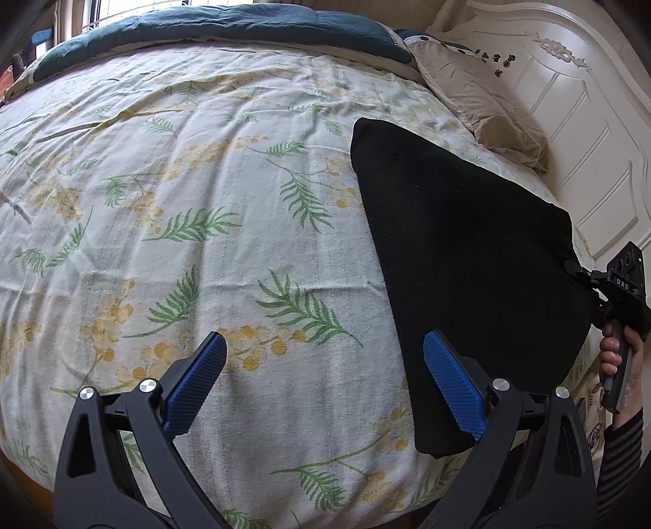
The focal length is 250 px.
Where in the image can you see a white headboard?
(570, 134)

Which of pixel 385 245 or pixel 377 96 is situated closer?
pixel 385 245

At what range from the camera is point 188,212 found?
0.501 ft

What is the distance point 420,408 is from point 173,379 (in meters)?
0.123

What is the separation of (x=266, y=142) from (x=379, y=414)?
0.773 feet

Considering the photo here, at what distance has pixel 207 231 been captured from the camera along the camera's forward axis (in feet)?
0.492

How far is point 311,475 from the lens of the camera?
96 mm

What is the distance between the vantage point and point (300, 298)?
0.145 m

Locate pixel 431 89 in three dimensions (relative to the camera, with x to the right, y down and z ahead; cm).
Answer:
(30.5, -50.2, 54.3)

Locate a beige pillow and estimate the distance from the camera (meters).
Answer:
(480, 101), 0.413 meters

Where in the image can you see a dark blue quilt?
(228, 24)

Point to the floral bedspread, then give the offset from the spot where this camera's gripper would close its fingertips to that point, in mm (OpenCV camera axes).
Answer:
[203, 203], offset (-86, -78, 29)

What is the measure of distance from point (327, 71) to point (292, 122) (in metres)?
0.294

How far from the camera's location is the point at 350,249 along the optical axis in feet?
0.569

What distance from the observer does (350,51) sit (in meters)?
0.502

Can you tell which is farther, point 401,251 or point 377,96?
point 377,96

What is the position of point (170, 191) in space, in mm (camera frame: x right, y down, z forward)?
(-116, -54, 157)

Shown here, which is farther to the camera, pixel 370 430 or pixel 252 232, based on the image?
pixel 252 232

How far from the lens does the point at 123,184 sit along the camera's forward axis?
0.146 metres

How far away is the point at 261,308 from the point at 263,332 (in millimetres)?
14

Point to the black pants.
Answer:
(467, 260)

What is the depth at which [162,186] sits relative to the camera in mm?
157
